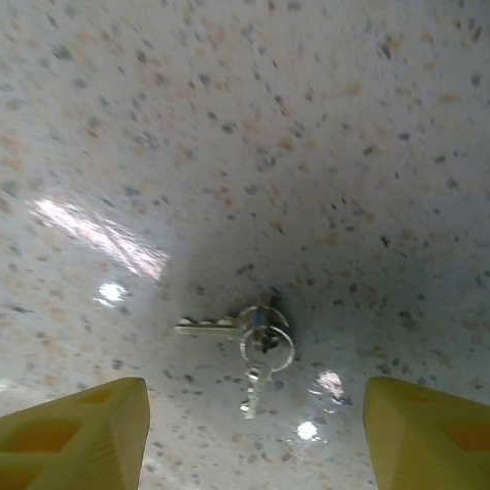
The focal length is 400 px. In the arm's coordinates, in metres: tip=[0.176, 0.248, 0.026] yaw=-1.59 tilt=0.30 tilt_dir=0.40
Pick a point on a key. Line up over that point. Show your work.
Key: pixel (217, 326)
Going straight down, the gripper lands at: (262, 365)
Error right in the image ≈ -0.012 m
Error up in the image ≈ 0.011 m
Image right, in the arm's axes = (cos(yaw), sin(yaw)) = (cos(-1.59), sin(-1.59)) = (-0.019, -1.000)
Image up, in the arm's axes = (-sin(yaw), cos(yaw)) = (1.000, -0.019)
Move = error right × image right + error up × image up = -0.012 × (-0.019, -1.000) + 0.011 × (1.000, -0.019) = (0.011, 0.012) m
New position = tip + move = (0.176, 0.248) + (0.011, 0.012) = (0.187, 0.260) m
Length of the move = √(0.011² + 0.012²) = 0.016 m
Lined up already (within 0.02 m)? 0.016 < 0.02, so yes
